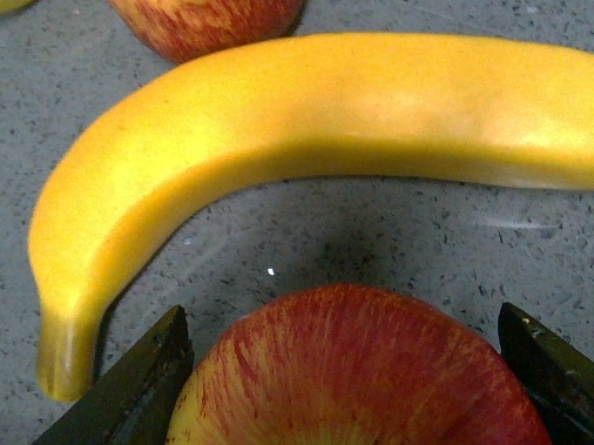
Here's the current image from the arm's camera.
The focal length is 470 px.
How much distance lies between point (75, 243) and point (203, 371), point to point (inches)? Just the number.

3.0

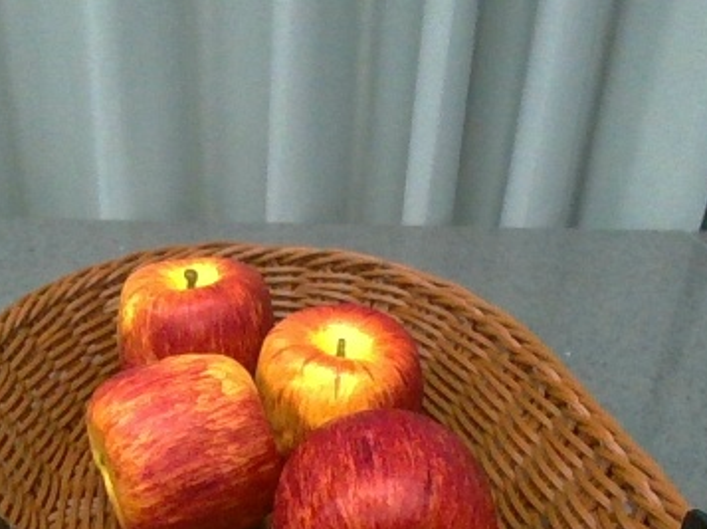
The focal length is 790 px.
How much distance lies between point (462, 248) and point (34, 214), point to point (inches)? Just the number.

13.9

